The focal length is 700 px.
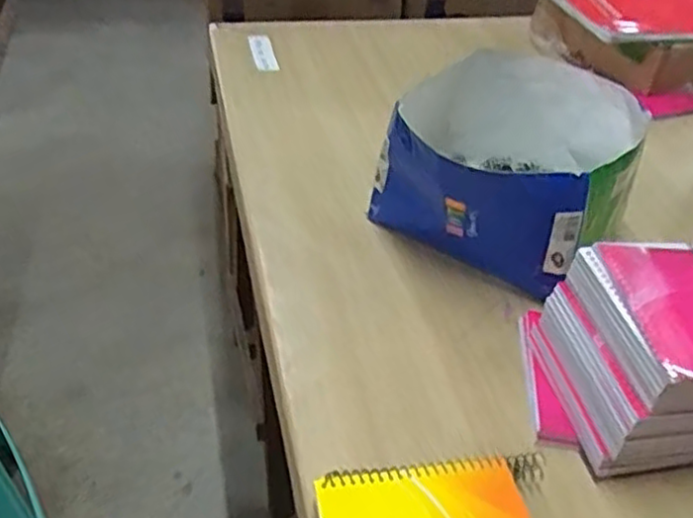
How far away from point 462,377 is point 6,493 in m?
0.797

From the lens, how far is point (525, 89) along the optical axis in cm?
77.2

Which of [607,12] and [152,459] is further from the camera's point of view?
[152,459]

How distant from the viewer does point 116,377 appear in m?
1.802

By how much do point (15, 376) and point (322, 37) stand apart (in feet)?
3.911

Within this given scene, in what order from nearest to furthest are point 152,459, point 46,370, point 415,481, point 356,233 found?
point 415,481
point 356,233
point 152,459
point 46,370

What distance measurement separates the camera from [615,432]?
0.479 m

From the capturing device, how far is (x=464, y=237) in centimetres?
63.9

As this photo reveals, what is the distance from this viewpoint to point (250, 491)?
4.724 ft

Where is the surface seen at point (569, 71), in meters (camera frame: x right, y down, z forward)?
(0.238, -0.200, 0.745)

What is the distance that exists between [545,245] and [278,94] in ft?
1.823

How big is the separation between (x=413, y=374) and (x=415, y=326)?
0.213ft

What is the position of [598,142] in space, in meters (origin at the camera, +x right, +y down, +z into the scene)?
(0.273, -0.126, 0.757)

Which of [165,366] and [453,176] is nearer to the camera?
[453,176]

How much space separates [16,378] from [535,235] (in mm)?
1553

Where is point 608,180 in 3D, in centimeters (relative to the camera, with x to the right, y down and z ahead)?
(22.3, -6.7, 59.5)

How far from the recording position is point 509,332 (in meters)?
0.621

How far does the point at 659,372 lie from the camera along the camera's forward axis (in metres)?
0.451

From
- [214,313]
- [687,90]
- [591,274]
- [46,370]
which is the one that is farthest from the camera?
[214,313]

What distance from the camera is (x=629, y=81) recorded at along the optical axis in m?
1.069

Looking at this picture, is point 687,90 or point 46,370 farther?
point 46,370

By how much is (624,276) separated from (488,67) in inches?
13.97

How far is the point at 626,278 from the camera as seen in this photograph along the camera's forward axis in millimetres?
506
